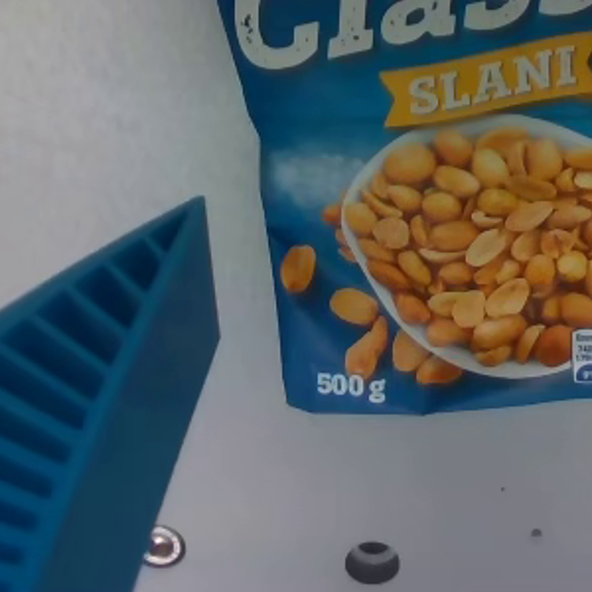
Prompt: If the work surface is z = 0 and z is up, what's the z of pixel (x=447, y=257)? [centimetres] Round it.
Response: 3cm

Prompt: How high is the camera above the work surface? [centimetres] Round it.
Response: 31cm

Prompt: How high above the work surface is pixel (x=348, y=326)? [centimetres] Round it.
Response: 2cm

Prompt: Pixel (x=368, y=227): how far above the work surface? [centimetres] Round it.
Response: 3cm

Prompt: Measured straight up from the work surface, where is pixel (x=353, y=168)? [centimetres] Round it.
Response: 3cm

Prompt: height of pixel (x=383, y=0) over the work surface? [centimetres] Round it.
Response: 4cm

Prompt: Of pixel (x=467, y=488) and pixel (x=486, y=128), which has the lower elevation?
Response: pixel (x=467, y=488)

